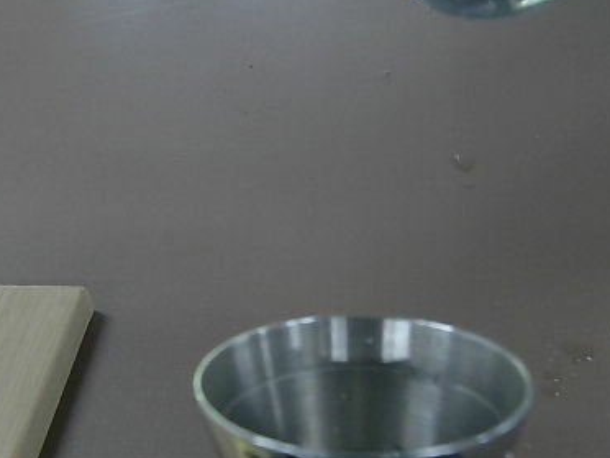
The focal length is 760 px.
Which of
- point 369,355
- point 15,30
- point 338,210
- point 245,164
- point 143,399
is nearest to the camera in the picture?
point 369,355

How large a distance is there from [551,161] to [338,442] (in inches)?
12.95

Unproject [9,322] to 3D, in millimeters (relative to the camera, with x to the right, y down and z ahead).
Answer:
(-137, 43, 350)

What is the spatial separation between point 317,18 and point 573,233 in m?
0.277

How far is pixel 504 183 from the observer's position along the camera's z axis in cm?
42.0

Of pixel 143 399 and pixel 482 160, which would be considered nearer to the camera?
pixel 143 399

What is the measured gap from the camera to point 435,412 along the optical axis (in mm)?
133

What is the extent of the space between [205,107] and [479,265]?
0.712ft

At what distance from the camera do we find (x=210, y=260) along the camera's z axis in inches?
15.52

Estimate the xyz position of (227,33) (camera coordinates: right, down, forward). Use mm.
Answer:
(-58, -146, 568)

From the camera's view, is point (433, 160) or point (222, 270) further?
point (433, 160)

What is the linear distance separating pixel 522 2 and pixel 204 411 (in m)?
0.077

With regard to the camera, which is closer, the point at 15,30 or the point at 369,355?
the point at 369,355

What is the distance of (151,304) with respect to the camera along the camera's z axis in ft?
1.228

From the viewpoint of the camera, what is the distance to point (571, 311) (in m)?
0.351

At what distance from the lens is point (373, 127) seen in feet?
1.532

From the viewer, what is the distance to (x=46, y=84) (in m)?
0.536

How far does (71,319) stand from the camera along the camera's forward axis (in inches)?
13.82

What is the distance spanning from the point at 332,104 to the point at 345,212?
10.5cm

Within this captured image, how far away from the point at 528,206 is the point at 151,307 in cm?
20.3

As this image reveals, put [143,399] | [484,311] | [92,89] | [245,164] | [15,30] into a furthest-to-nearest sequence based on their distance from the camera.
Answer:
[15,30]
[92,89]
[245,164]
[484,311]
[143,399]

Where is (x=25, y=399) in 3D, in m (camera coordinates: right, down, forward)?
(-0.117, 0.071, 0.318)

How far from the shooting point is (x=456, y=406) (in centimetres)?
12.9
